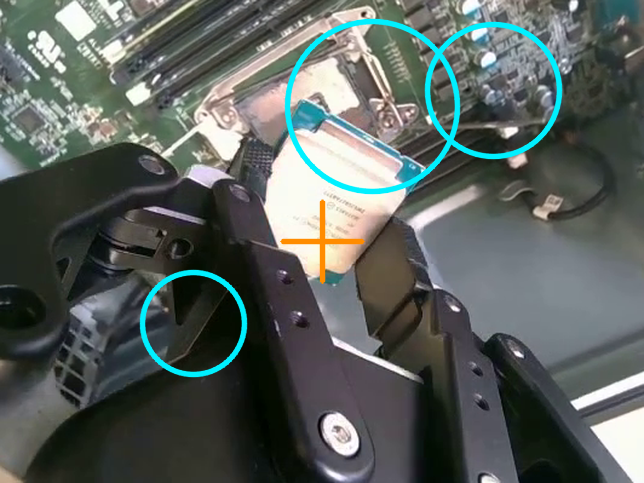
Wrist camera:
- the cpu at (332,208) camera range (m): 0.149
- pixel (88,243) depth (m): 0.087
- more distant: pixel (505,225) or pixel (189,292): pixel (505,225)
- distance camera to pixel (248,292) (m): 0.084
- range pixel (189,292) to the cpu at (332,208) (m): 0.058
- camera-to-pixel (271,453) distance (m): 0.064
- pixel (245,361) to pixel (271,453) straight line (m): 0.016
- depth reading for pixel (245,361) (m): 0.076
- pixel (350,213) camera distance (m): 0.150
